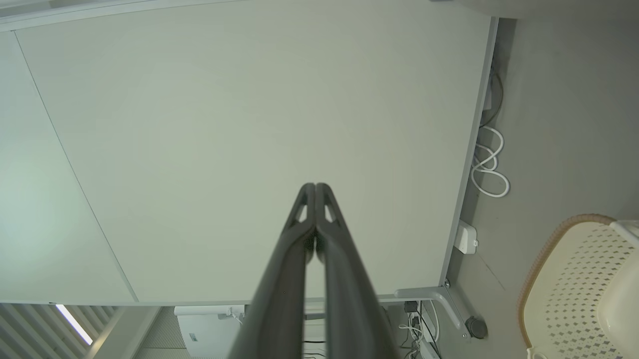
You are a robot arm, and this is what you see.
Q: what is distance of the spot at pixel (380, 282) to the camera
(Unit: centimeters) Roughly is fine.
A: 90 centimeters.
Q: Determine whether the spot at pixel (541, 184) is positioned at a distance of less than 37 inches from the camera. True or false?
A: True.
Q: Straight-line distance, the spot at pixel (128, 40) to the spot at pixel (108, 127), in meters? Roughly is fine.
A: 0.24 meters.
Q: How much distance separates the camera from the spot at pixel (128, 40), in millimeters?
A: 550 millimeters.
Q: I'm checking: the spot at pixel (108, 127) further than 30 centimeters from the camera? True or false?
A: True.
